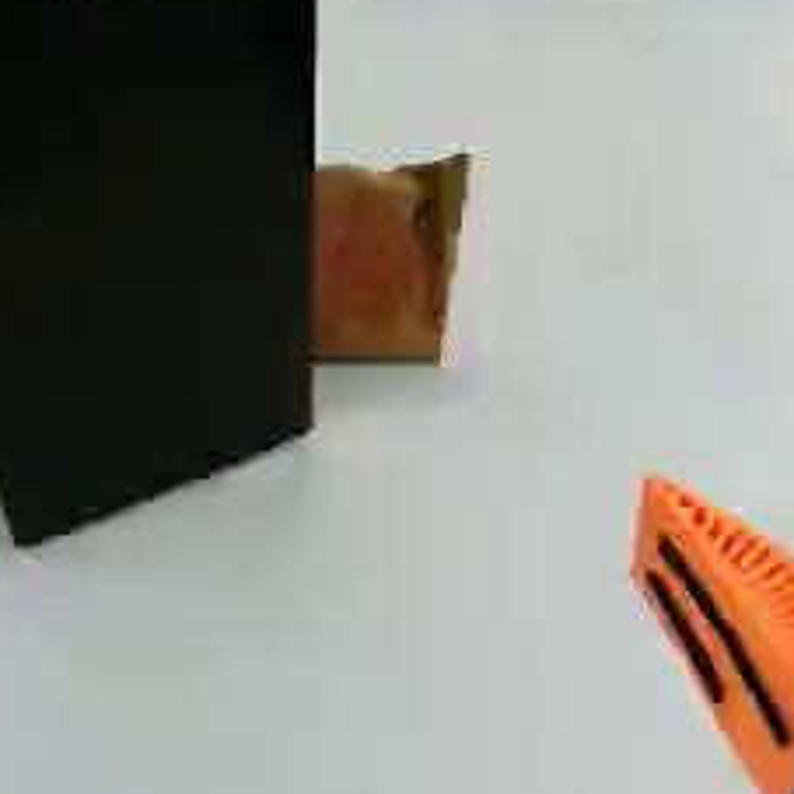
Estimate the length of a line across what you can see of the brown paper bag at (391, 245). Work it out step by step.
Actual size ~ 31.8 cm
Opposite edges: (391, 169), (391, 362)
Size in the image = 362 - 169 = 193 px
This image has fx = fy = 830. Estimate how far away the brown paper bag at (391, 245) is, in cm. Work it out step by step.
Depth = focal length * actual size / size in the image = 830 * 31.8 / 193 = 136.8 cm
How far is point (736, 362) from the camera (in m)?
1.408
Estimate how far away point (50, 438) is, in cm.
102.8
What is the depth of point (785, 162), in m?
1.893
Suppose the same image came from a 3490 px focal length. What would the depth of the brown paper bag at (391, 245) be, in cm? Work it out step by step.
Depth = focal length * actual size / size in the image = 3490 * 31.8 / 193 = 575.0 cm
